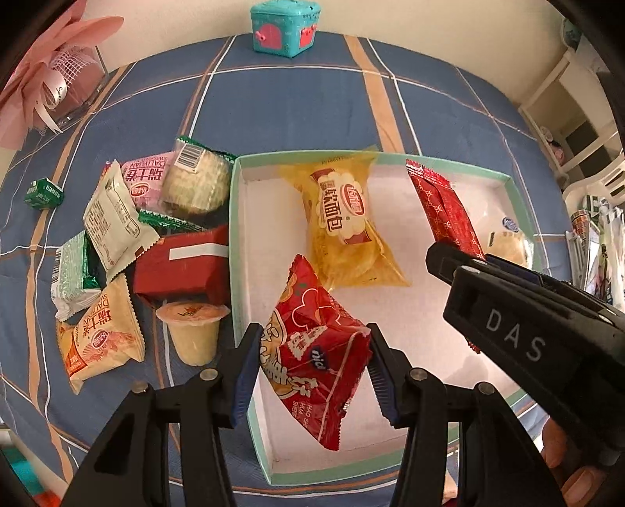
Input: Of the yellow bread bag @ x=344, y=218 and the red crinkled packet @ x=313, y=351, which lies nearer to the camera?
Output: red crinkled packet
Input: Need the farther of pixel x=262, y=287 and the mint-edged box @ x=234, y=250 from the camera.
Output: pixel x=262, y=287
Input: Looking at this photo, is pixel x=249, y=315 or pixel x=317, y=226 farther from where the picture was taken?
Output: pixel x=249, y=315
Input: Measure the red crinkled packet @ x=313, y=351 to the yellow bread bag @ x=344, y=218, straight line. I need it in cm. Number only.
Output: 7.6
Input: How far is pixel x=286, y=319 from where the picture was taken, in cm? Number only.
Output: 10.7
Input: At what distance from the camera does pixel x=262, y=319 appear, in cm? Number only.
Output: 16.1
